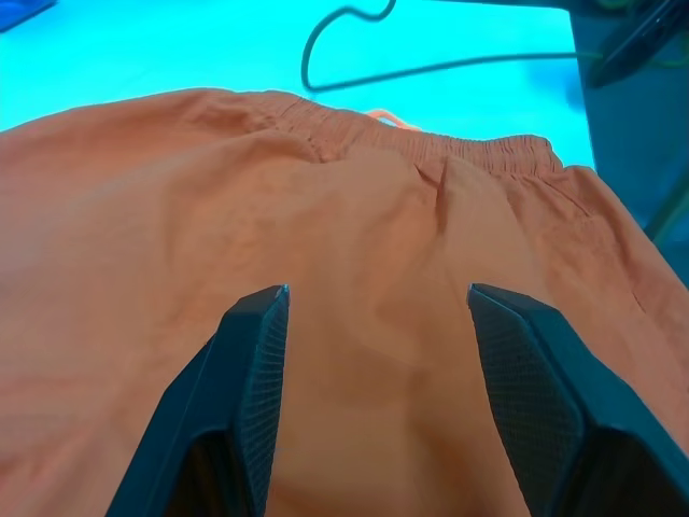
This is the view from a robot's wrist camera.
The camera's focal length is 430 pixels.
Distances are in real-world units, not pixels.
> Work out how far pixel x=255, y=162 is from pixel x=505, y=414. Tell me briefly.
The distance from pixel x=255, y=162 to pixel x=505, y=414 is 18.4 centimetres.
> What's the depth of pixel x=255, y=162 in this frame? Tell me briefly.
The camera depth at pixel x=255, y=162 is 22.6 centimetres.
> Give the depth of pixel x=595, y=217 relative to the camera. Tell me briefly.
Looking through the camera, pixel x=595, y=217 is about 21.4 centimetres away.
> how far is pixel x=197, y=259 from pixel x=595, y=217 in real life
Tell me briefly.
The 3D distance between pixel x=595, y=217 and pixel x=197, y=259 comes to 19.5 centimetres.
> I'd like the distance from the camera to pixel x=72, y=143. Tell me briefly.
Pixel x=72, y=143 sits 23.4 centimetres from the camera.
> What's the distance to pixel x=197, y=259 from the camera position? Tell me briefly.
The z-distance from the camera to pixel x=197, y=259 is 18.0 centimetres.
> Work out how far pixel x=72, y=143 is from pixel x=445, y=238. Use a full sentence.
A string stretched from pixel x=72, y=143 to pixel x=445, y=238 would measure 21.0 centimetres.
> How far back from the lens is pixel x=179, y=274? Tell me briefly.
Pixel x=179, y=274 lies at roughly 17.4 centimetres from the camera.
